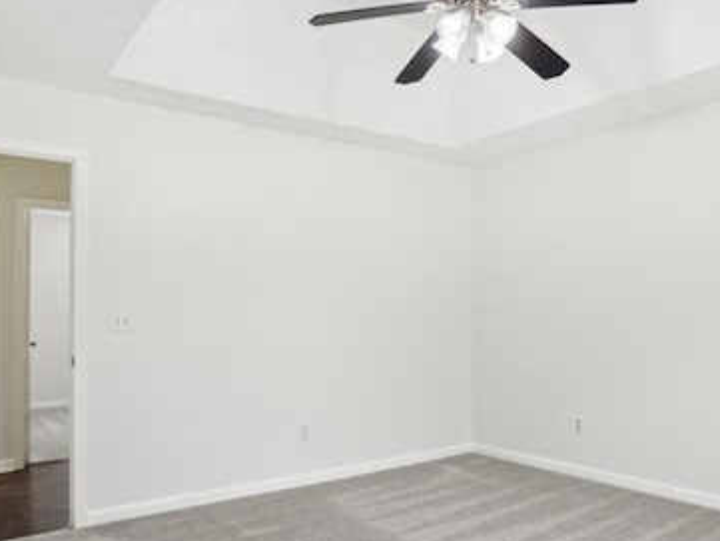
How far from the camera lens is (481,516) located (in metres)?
3.45

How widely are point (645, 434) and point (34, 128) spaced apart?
3.93 m

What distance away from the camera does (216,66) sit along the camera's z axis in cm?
376

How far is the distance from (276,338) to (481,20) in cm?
241

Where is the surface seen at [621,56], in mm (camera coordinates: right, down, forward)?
(1442, -1166, 3479)

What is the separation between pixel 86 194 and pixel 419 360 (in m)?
2.53

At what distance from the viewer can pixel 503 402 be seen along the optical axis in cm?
485

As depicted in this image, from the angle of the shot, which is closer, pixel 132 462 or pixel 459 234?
pixel 132 462

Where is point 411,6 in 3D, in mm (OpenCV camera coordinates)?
(215, -1028, 2595)

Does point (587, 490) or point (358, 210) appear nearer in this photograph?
point (587, 490)

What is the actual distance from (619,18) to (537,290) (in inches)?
74.5

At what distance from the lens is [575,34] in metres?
3.73

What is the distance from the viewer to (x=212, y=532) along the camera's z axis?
11.0ft

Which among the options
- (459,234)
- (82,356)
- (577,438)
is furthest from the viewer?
(459,234)

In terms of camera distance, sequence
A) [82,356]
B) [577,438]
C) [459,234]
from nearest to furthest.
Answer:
[82,356], [577,438], [459,234]

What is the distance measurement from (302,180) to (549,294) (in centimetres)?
192

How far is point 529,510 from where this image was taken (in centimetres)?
352

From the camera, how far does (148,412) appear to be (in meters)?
3.78

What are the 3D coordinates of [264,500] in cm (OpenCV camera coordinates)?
(-58, 142, 390)

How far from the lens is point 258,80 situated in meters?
3.90

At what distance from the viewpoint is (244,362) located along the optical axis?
411 cm

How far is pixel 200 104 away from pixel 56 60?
0.78 meters

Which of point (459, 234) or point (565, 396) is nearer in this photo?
point (565, 396)
